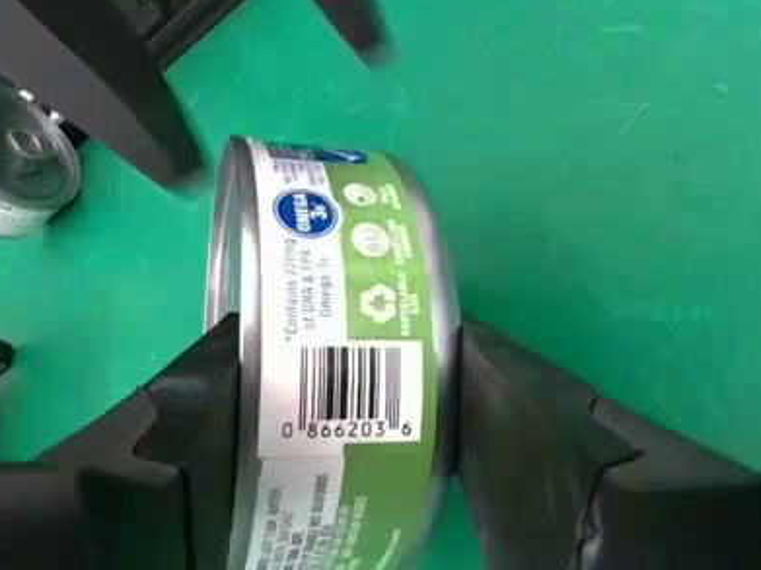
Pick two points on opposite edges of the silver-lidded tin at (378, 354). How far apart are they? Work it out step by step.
Real span ~ 3.1 cm
Edge pixels: (240, 354), (456, 354)
Span in the image = 456 - 240 = 216 px
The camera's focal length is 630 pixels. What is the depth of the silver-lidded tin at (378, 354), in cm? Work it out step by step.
Depth = focal length * real span / span in the image = 630 * 3.1 / 216 = 9.0 cm
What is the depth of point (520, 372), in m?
0.079
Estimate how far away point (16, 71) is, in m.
0.090
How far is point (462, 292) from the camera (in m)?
0.158
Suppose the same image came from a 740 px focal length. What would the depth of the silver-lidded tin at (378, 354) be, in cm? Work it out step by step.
Depth = focal length * real span / span in the image = 740 * 3.1 / 216 = 10.6 cm
